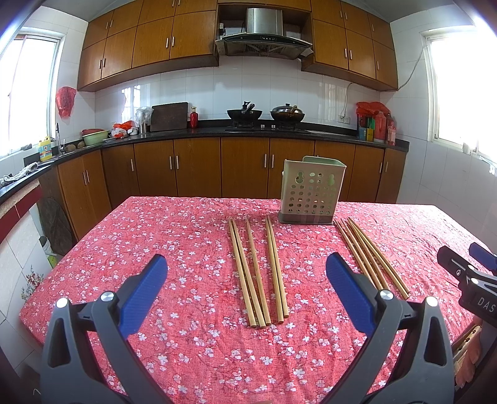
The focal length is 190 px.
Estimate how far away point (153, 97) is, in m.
1.651
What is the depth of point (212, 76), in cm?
161.8
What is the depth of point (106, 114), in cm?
164.9
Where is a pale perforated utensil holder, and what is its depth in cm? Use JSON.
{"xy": [311, 185], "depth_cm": 37.8}
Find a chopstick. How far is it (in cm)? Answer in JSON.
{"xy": [251, 239], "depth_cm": 35.4}
